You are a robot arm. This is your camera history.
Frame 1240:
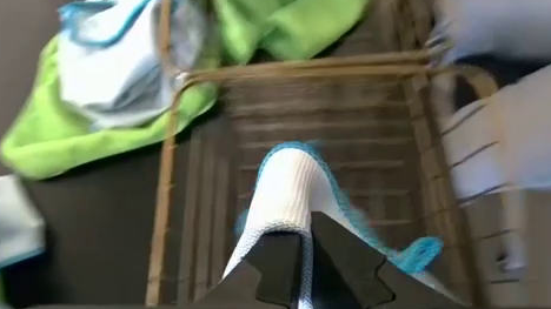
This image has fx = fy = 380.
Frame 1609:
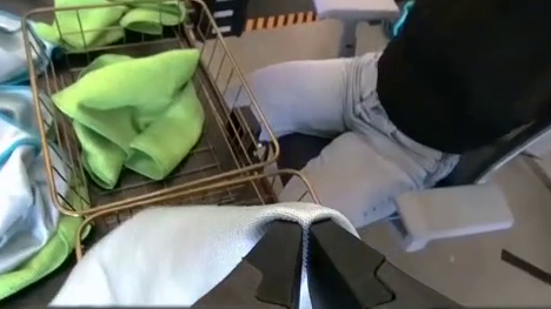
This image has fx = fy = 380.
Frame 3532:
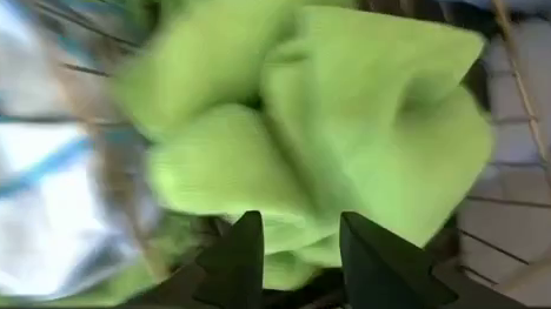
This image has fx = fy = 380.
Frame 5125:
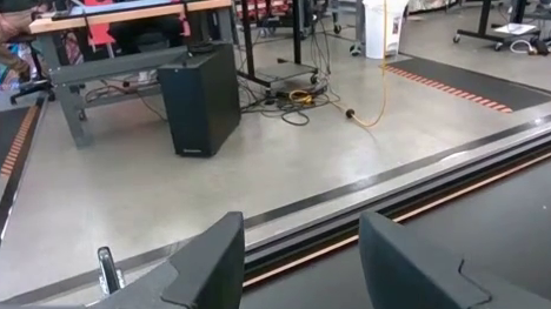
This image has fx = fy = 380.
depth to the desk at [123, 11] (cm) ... 223.8
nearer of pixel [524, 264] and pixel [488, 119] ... pixel [524, 264]
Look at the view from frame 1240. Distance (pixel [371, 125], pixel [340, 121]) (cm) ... 3.1
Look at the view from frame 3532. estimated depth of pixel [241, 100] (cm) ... 21.6
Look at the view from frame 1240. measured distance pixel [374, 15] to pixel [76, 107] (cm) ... 34.0
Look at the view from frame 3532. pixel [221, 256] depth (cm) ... 7.6
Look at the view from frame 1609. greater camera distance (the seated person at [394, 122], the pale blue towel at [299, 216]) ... seated person
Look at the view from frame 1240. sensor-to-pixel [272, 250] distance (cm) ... 7.8
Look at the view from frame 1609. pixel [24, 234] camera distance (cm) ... 38.3
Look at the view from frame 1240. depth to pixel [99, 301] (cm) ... 34.2
